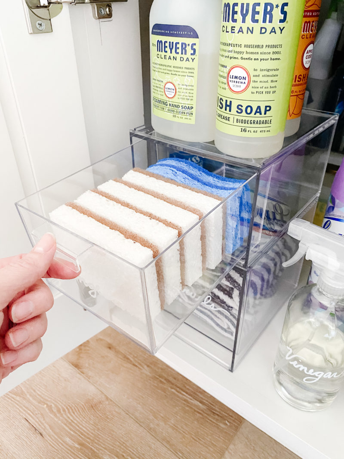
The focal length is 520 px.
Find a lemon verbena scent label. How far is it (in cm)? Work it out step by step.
Location: (174, 71)
Edges: (172, 26), (176, 121)
Apparent size = √((176 − 172)² + (121 − 26)²) = 95 px
Real size ≈ 9.1 cm
Depth = focal length × real size / apparent size = 520 × 9.1 / 95 = 49.8 cm
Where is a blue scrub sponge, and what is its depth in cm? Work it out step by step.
Location: (216, 188)
Edges: (167, 158), (249, 225)
Apparent size = √((249 − 167)² + (225 − 158)²) = 106 px
Real size ≈ 10.3 cm
Depth = focal length × real size / apparent size = 520 × 10.3 / 106 = 50.5 cm
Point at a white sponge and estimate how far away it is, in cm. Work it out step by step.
Location: (111, 266)
Edges: (60, 206), (158, 313)
Apparent size = √((158 − 60)² + (313 − 206)²) = 145 px
Real size ≈ 12.4 cm
Depth = focal length × real size / apparent size = 520 × 12.4 / 145 = 44.5 cm
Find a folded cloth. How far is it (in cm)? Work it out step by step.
Location: (258, 291)
Edges: (210, 326), (294, 244)
Apparent size = √((294 − 210)² + (326 − 244)²) = 117 px
Real size ≈ 13.8 cm
Depth = focal length × real size / apparent size = 520 × 13.8 / 117 = 61.3 cm
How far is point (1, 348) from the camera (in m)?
0.492
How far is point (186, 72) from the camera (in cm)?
48.4
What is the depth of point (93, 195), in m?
0.494
